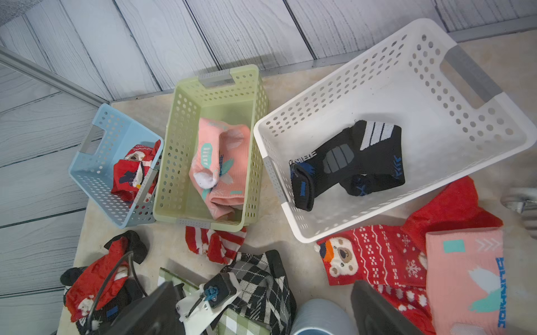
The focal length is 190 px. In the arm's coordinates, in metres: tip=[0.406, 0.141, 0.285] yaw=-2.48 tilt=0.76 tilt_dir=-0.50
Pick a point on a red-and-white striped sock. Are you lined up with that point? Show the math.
Red-and-white striped sock: pixel (219, 244)
Where the gripper would land if lowered straight down: (318, 242)
Error right in the image ≈ -0.184 m
Error up in the image ≈ -0.008 m
Image right, in the arm's axes = (cos(yaw), sin(yaw)) = (cos(-2.48), sin(-2.48)) = (-0.789, -0.614)
Image up, in the arm's axes = (-sin(yaw), cos(yaw)) = (0.614, -0.789)
Move = error right × image right + error up × image up = -0.184 × (-0.789, -0.614) + (-0.008) × (0.614, -0.789) = (0.140, 0.119) m
Target = tip + move = (0.406, 0.141) + (0.140, 0.119) = (0.546, 0.260) m
Length of the move = √(0.140² + 0.119²) = 0.184 m
Lined up (within 0.02 m)? 0.184 ≥ 0.02, so no
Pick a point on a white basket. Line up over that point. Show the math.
White basket: pixel (456, 138)
Where the gripper would land if lowered straight down: (318, 242)
Error right in the image ≈ 0.215 m
Error up in the image ≈ 0.151 m
Image right, in the arm's axes = (cos(yaw), sin(yaw)) = (cos(-2.48), sin(-2.48)) = (-0.789, -0.614)
Image up, in the arm's axes = (-sin(yaw), cos(yaw)) = (0.614, -0.789)
Move = error right × image right + error up × image up = 0.215 × (-0.789, -0.614) + 0.151 × (0.614, -0.789) = (-0.077, -0.251) m
Target = tip + move = (0.406, 0.141) + (-0.077, -0.251) = (0.329, -0.110) m
Length of the move = √((-0.077)² + (-0.251)²) = 0.263 m
Lined up already (within 0.02 m)? 0.263 ≥ 0.02, so no
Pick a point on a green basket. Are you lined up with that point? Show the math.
Green basket: pixel (224, 95)
Where the gripper would land if lowered straight down: (318, 242)
Error right in the image ≈ -0.196 m
Error up in the image ≈ 0.306 m
Image right, in the arm's axes = (cos(yaw), sin(yaw)) = (cos(-2.48), sin(-2.48)) = (-0.789, -0.614)
Image up, in the arm's axes = (-sin(yaw), cos(yaw)) = (0.614, -0.789)
Move = error right × image right + error up × image up = -0.196 × (-0.789, -0.614) + 0.306 × (0.614, -0.789) = (0.343, -0.121) m
Target = tip + move = (0.406, 0.141) + (0.343, -0.121) = (0.749, 0.020) m
Length of the move = √(0.343² + (-0.121)²) = 0.364 m
Lined up (within 0.02 m)? 0.364 ≥ 0.02, so no
